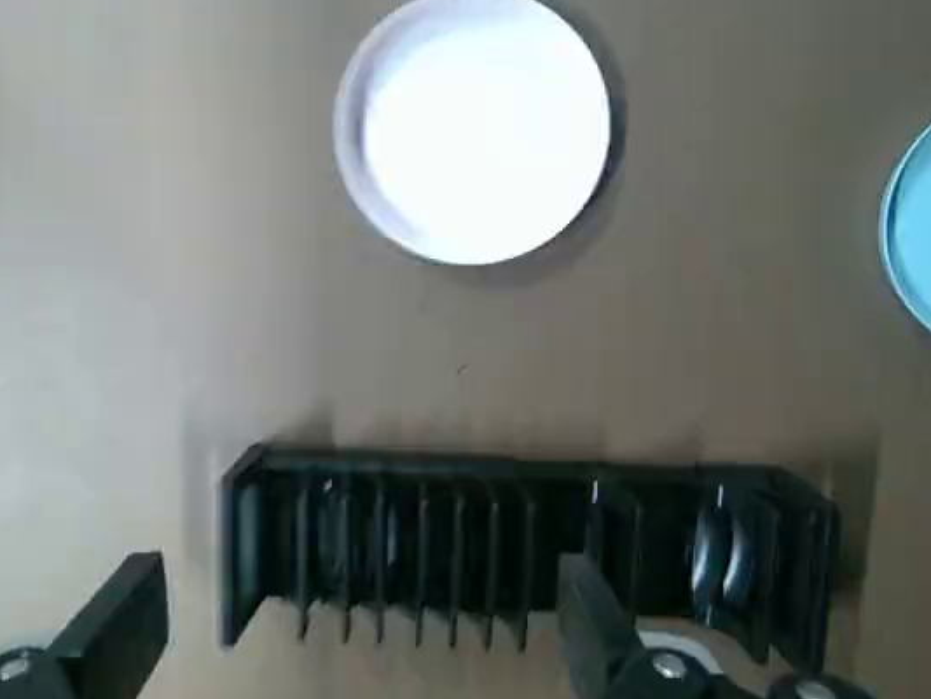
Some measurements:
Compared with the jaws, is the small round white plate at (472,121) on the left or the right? right
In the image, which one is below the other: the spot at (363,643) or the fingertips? the spot at (363,643)
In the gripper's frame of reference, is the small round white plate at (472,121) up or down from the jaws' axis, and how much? up 16.0 centimetres
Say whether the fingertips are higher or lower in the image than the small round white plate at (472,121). lower
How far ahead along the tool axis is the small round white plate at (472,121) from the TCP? 34.7 centimetres
